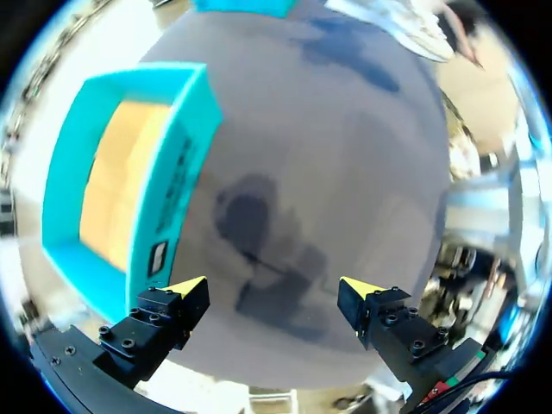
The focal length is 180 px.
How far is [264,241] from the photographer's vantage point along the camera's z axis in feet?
1.006

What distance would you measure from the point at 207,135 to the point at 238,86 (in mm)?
133

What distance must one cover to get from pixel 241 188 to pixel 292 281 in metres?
0.189

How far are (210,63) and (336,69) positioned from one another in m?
0.292

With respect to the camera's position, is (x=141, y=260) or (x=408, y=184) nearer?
(x=141, y=260)

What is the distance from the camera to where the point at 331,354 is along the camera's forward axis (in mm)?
334

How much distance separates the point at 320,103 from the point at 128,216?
0.441 metres

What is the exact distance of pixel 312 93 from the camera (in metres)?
0.311

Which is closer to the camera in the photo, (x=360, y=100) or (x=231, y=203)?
(x=231, y=203)

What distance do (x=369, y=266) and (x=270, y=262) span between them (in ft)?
0.686

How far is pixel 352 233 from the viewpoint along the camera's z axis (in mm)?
325

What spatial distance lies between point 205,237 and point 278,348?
0.930ft

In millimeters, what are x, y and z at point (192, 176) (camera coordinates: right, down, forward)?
(-131, -56, 268)

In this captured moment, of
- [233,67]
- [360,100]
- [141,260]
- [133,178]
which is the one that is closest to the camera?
[141,260]

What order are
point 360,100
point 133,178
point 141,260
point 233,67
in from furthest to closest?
point 360,100 > point 233,67 > point 133,178 > point 141,260

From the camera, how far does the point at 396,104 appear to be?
1.109 ft

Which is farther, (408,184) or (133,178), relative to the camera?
(408,184)

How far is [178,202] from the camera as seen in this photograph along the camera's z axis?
0.244 meters

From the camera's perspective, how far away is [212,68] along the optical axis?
286 mm

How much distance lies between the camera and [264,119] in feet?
0.989

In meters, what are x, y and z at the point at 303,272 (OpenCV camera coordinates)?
(0.052, 0.111, 0.316)

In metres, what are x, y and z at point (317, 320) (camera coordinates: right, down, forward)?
(0.090, 0.228, 0.324)

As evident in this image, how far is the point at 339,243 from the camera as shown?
322 millimetres
